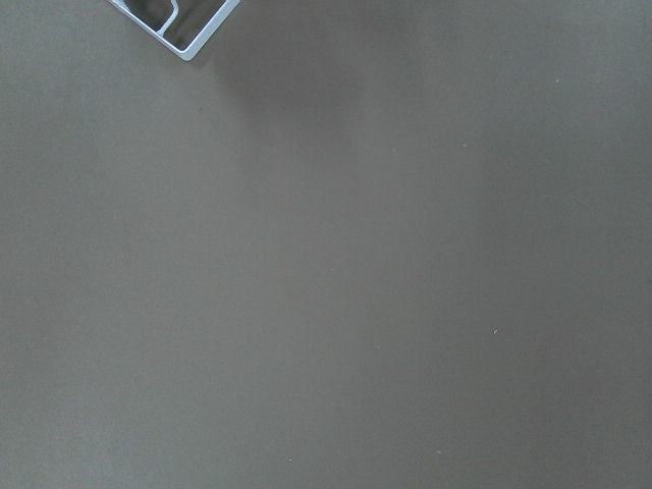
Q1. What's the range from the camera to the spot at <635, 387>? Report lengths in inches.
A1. I'd say 14.3 inches.

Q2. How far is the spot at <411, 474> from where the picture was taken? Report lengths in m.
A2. Around 0.359 meters.

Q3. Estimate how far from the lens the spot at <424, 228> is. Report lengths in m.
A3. Somewhere near 0.369 meters.

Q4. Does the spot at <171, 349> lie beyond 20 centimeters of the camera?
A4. yes

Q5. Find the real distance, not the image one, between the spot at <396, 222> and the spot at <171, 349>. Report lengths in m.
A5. Best guess: 0.199 meters.

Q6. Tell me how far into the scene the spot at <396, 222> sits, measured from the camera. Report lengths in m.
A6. Looks like 0.369 meters.

